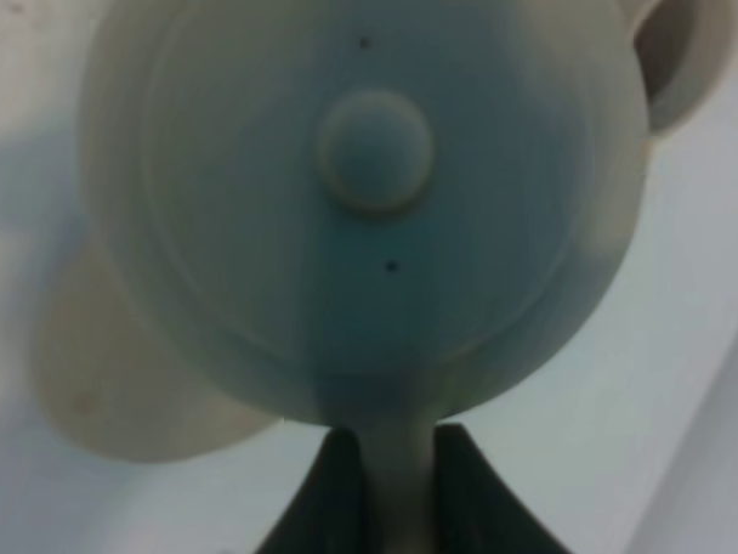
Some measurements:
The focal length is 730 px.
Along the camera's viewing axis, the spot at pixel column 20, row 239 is 19.7 cm out.
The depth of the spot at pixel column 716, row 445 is 57.2 cm.
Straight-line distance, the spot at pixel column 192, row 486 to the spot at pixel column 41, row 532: 5.3 cm.
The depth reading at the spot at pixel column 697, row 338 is 46.0 cm.
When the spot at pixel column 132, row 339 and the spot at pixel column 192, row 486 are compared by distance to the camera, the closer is the spot at pixel column 132, row 339.
